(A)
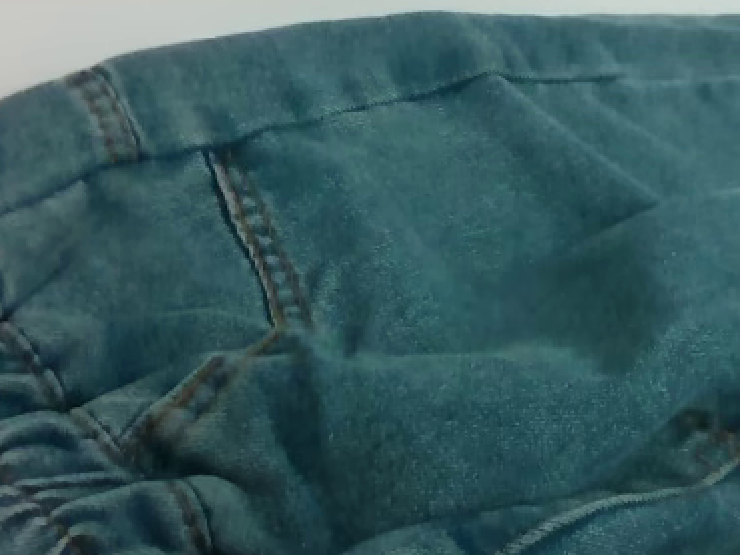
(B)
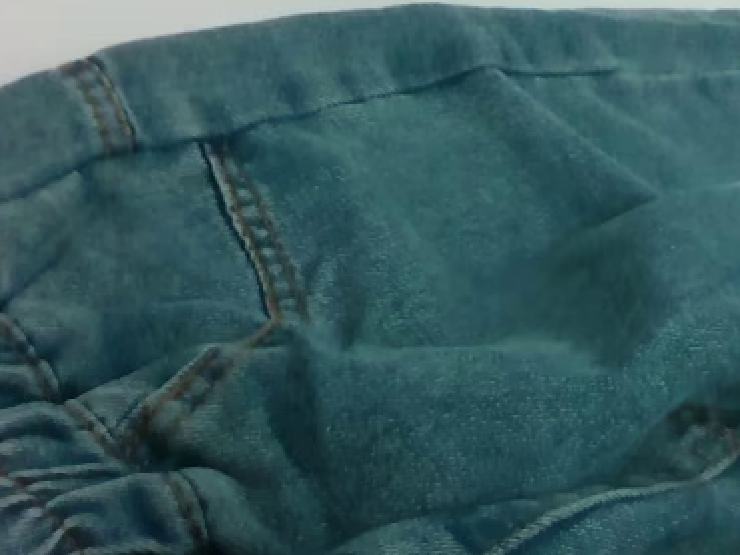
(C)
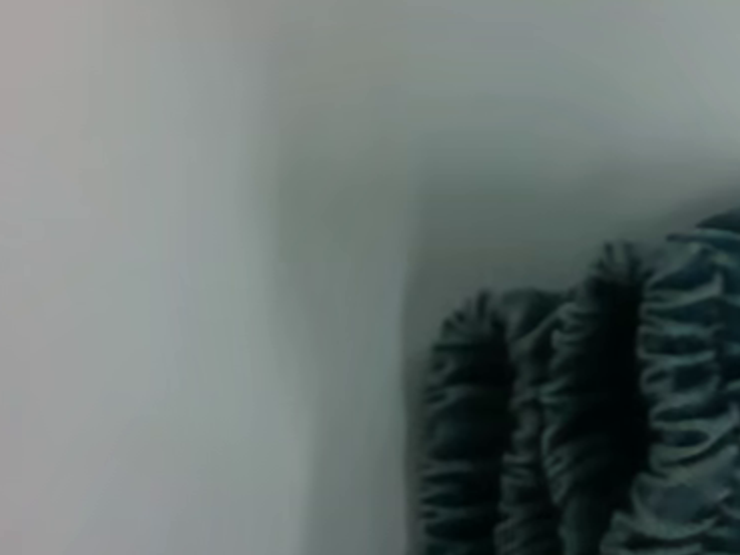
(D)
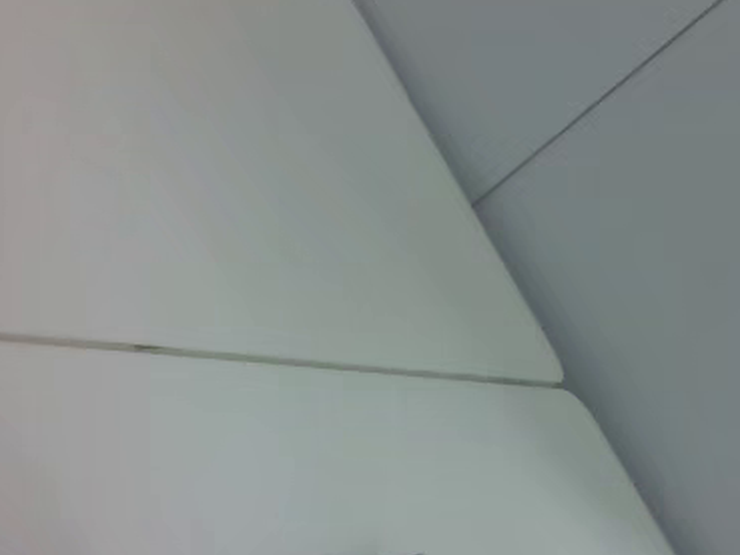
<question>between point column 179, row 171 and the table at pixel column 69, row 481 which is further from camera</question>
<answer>point column 179, row 171</answer>
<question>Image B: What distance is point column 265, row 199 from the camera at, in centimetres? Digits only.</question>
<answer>30.4</answer>
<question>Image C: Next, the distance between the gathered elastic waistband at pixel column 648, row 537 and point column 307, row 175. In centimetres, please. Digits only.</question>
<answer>8.0</answer>
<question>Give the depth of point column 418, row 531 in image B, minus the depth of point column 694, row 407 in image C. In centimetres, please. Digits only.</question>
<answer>5.2</answer>
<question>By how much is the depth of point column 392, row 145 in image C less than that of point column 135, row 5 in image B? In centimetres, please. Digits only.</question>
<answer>12.8</answer>
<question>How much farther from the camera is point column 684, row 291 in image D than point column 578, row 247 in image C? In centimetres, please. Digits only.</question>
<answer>66.2</answer>
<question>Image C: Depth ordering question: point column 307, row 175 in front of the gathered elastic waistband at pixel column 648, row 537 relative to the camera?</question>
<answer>no</answer>
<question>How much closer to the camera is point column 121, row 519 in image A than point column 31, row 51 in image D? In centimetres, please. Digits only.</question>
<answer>44.8</answer>
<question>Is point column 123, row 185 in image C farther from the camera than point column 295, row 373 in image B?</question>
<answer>no</answer>
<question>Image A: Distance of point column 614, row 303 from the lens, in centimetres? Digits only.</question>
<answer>30.3</answer>
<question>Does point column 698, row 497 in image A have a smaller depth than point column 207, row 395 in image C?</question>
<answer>no</answer>
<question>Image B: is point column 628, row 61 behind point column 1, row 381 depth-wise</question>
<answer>yes</answer>
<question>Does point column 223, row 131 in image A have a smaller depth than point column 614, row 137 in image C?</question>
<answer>no</answer>
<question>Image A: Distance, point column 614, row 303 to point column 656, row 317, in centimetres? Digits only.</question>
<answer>1.3</answer>
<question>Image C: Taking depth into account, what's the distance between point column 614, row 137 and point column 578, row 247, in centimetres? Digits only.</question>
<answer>2.8</answer>
